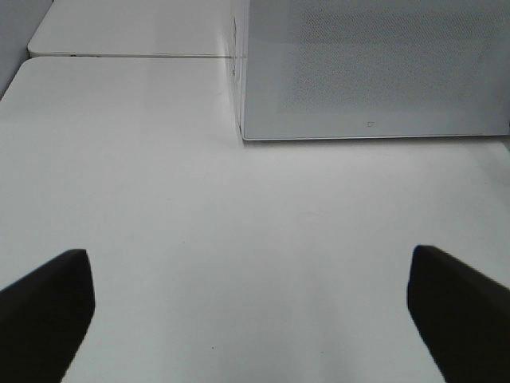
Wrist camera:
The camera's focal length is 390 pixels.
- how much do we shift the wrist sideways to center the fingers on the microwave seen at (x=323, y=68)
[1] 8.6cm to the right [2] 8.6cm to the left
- 1
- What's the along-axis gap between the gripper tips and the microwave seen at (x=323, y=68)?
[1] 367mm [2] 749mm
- 1
